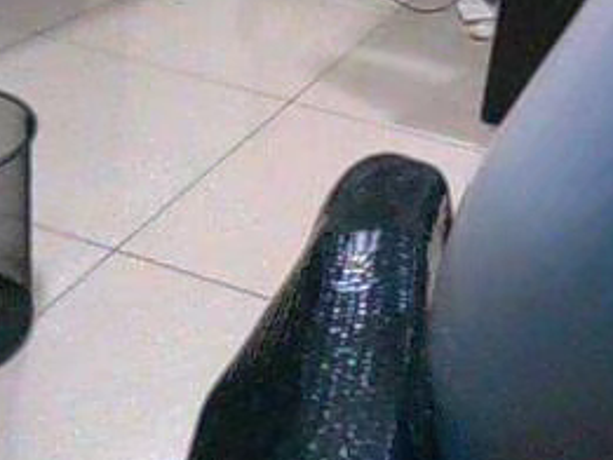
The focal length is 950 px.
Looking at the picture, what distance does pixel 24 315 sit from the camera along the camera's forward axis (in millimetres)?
1072

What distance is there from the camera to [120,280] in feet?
3.843

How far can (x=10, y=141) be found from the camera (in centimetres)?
105.8

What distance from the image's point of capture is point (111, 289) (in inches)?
45.61

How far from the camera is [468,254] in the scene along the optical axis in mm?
62

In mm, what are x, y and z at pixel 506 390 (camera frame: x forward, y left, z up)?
(60, -13, -10)

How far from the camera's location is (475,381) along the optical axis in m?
0.061

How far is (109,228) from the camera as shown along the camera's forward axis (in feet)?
4.137

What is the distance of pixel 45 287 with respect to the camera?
1.158 meters

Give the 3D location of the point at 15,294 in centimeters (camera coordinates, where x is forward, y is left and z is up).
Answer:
(105.1, 29.4, -6.2)

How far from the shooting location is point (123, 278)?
1.176 meters

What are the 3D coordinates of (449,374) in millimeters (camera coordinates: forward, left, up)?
(63, -9, -9)
